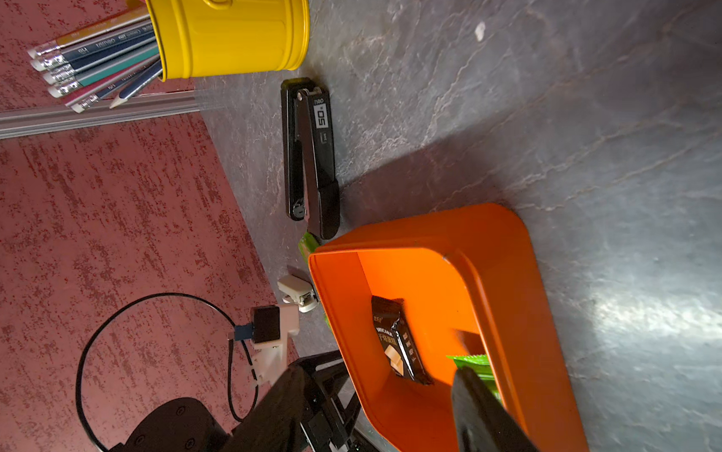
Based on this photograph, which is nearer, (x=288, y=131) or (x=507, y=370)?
(x=507, y=370)

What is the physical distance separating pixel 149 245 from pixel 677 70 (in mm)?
809

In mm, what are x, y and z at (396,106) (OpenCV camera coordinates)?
(26, -80, 202)

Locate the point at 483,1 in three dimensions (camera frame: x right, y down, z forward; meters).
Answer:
(0.060, -0.103, 0.136)

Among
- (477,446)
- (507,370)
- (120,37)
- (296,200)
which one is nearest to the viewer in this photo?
(477,446)

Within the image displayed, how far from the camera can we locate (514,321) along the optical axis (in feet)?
0.45

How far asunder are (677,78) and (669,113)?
0.01 m

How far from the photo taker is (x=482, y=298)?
129 millimetres

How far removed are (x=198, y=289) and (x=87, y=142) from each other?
360 mm

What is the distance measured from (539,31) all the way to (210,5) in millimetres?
203

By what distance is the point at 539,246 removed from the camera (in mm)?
154

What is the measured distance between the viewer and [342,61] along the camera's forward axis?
0.756 feet

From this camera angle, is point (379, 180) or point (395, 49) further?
point (379, 180)

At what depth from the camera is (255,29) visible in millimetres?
225

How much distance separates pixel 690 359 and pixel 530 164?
0.10 meters

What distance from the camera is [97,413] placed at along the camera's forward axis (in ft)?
1.93

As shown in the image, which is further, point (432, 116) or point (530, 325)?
point (432, 116)

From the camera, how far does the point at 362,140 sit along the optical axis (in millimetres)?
245

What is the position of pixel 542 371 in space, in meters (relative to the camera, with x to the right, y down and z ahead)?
(0.098, 0.073, 0.149)

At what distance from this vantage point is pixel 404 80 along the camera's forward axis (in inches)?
7.44

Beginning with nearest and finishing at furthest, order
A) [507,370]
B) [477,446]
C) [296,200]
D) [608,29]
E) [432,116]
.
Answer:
[477,446] < [608,29] < [507,370] < [432,116] < [296,200]

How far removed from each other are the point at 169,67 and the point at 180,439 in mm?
254

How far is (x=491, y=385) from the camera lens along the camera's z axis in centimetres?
19.3
